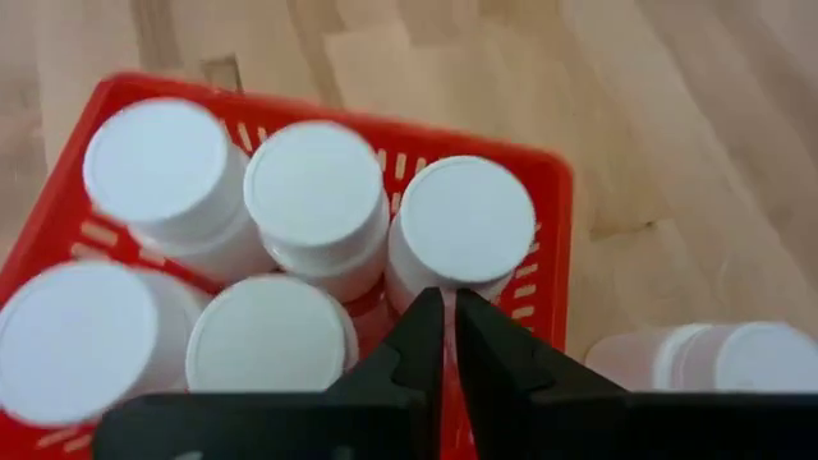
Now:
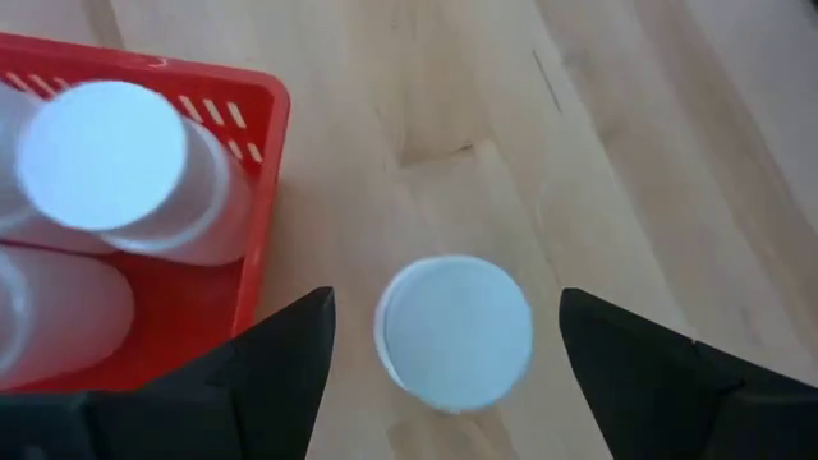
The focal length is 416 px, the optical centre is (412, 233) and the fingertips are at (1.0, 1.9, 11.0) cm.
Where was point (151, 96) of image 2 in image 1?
[503, 173]
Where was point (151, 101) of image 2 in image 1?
[503, 177]
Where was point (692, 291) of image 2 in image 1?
out of view
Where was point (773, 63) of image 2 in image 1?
out of view
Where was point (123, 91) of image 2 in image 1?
[482, 169]
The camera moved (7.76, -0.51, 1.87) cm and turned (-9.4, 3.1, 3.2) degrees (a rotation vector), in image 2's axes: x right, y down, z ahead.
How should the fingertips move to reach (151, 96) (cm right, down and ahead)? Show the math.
Match in image 1: (503, 173)
Lens distortion: small
Corrected for the turn = (503, 173) rotated by (9.4, -3.1, -3.2) degrees = (477, 97)
Disparity in x = 477 - 151 = 326 px
Pixels from centre = 477 - 412 = 65 px
Depth = (focal length * move right - pixels from centre * move ahead) / disparity = (416 * 7.76 - 65 * 1.87) / 326 = (3228.16 - 121.55) / 326 = 3106.61 / 326 = 9.5 cm
Right of the camera = (x - centre x) * depth / focal length = (151 - 412) * 9.5 / 416 = -6.0 cm
Down from the camera = (y - centre y) * depth / focal length = (96 - 233) * 9.5 / 416 = -3.1 cm
Offset = (right, down, depth) - fingertips = (-6.0, -3.1, 9.5) - (1.0, 1.9, 11.0) = (-7.0, -5.0, -1.5) cm
If I closed now, would that point be between the fingertips? no
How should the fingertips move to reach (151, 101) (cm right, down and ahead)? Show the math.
Match in image 1: (503, 177)
Lens distortion: small
Corrected for the turn = (503, 177) rotated by (9.4, -3.1, -3.2) degrees = (477, 102)
Disparity in x = 477 - 151 = 326 px
Pixels from centre = 477 - 412 = 65 px
Depth = (focal length * move right - pixels from centre * move ahead) / disparity = (416 * 7.76 - 65 * 1.87) / 326 = (3228.16 - 121.55) / 326 = 3106.61 / 326 = 9.5 cm
Right of the camera = (x - centre x) * depth / focal length = (151 - 412) * 9.5 / 416 = -6.0 cm
Down from the camera = (y - centre y) * depth / focal length = (101 - 233) * 9.5 / 416 = -3.0 cm
Offset = (right, down, depth) - fingertips = (-6.0, -3.0, 9.5) - (1.0, 1.9, 11.0) = (-7.0, -4.9, -1.5) cm
If I closed now, would that point be between the fingertips? no
